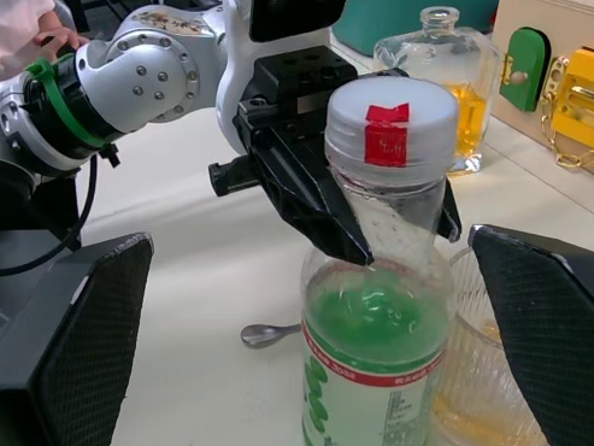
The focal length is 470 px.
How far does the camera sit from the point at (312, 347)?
about 18.4 centimetres
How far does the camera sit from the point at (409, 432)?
about 20.5 centimetres
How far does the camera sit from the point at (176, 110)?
about 28.6 centimetres
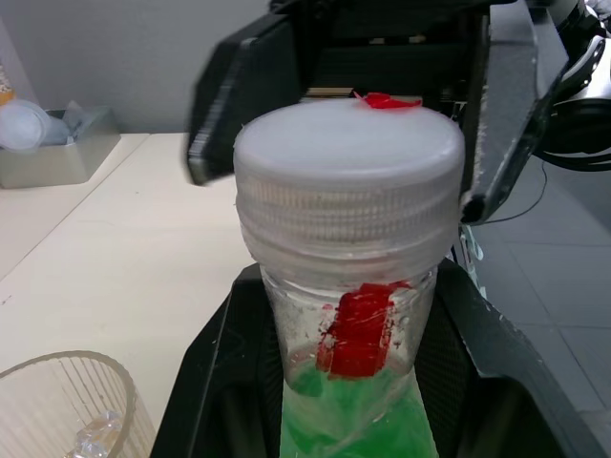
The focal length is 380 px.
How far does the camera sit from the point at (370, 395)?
about 7.2 centimetres
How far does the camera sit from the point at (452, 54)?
about 9.8 centimetres
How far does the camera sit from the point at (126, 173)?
about 51.1 centimetres
